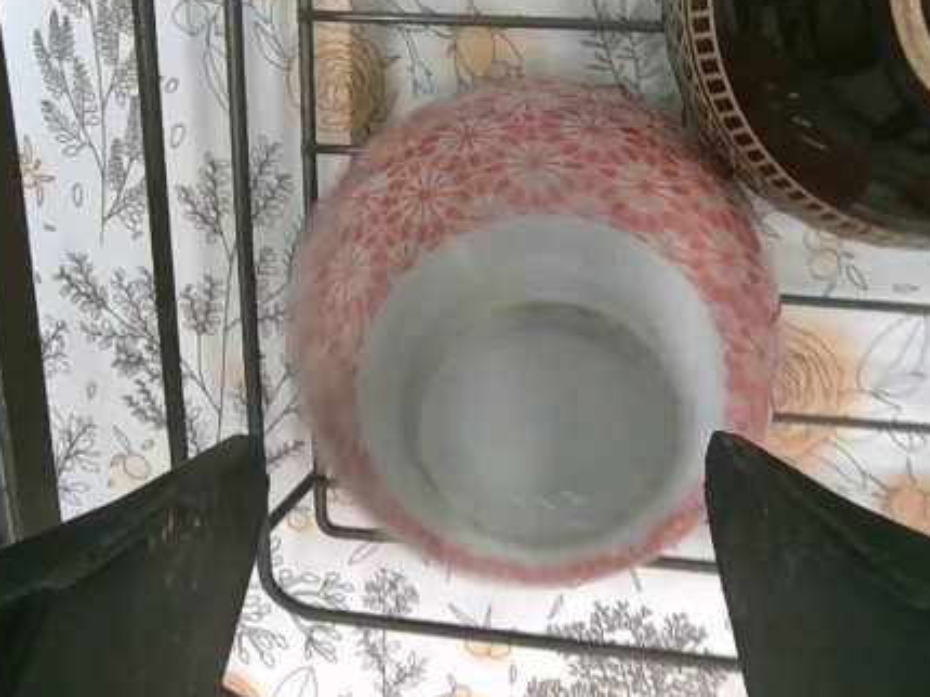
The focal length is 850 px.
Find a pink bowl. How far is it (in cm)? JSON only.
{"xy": [537, 301], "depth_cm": 14.9}
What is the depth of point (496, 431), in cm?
15.4
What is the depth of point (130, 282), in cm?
24.8
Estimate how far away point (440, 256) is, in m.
0.155
